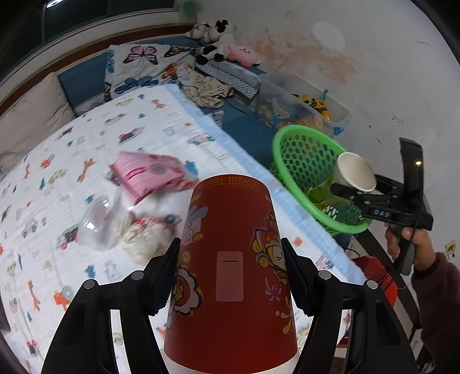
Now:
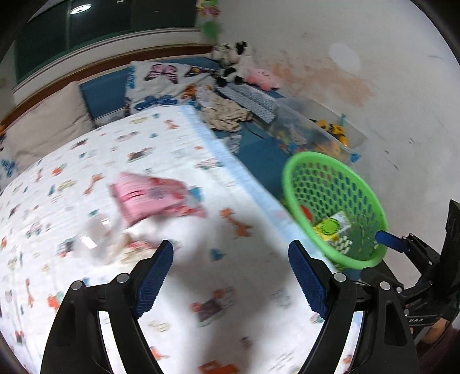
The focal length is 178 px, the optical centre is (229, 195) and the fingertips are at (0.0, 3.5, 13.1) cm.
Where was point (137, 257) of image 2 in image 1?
[143, 234]
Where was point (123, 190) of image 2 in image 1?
[125, 168]
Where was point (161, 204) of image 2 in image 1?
[164, 179]
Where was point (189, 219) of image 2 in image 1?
[188, 192]
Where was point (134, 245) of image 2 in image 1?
[139, 222]
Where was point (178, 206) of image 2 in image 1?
[178, 179]
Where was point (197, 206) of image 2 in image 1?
[194, 180]
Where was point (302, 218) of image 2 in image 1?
[292, 185]
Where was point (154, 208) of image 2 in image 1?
[158, 183]
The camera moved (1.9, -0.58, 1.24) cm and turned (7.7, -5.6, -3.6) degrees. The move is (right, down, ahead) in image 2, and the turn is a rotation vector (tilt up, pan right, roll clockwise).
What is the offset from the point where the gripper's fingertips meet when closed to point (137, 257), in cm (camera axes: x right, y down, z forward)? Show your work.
In image 1: (143, 234)
Lens distortion: too large to triangulate
Depth ≈ 14.7 cm
Right of the camera ≈ -8.9 cm
Down from the camera ≈ 5.9 cm
Offset = (right, down, depth) - fingertips = (-8.9, 5.9, 14.7) - (0.0, 3.5, 13.1) = (-8.9, 2.4, 1.6) cm
If I closed now, would that point be between the fingertips? no
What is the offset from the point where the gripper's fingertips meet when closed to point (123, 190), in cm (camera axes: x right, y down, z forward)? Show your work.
In image 1: (125, 168)
Lens distortion: significant, but it mostly cancels in the depth
Without the rotation = (125, 168) rotated by (-7.7, 5.6, 3.6) degrees = (149, 187)
Shift in x = 149 - 123 = 26 px
Pixels from centre = 149 - 229 = -80 px
Depth = (focal length · move right - pixels from centre · move ahead) / shift = (178 · 1.9 - (-80) · 1.24) / 26 = (338.2 - (-99.2)) / 26 = 437.4 / 26 = 16.8 cm
Right of the camera ≈ -11.6 cm
Down from the camera ≈ -0.6 cm
Offset = (right, down, depth) - fingertips = (-11.6, -0.6, 16.8) - (0.0, 3.5, 13.1) = (-11.6, -4.1, 3.7) cm
If I closed now, would that point be between the fingertips? no
